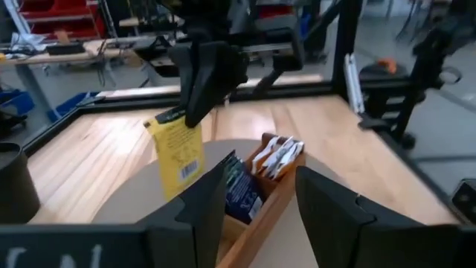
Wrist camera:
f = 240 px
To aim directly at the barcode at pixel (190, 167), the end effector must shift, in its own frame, down.
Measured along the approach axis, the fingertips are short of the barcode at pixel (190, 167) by 12 centimetres.
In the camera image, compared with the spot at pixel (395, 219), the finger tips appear higher.
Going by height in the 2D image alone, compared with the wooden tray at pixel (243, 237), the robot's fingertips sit higher.
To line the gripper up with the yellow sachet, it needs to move 7 centimetres to the left.
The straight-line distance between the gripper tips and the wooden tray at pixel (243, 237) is 16 centimetres.
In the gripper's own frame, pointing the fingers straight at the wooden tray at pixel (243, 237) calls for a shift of 1 centimetre to the left and 13 centimetres down.
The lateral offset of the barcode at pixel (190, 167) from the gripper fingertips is 6 centimetres to the left.
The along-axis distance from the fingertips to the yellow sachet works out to 10 centimetres.
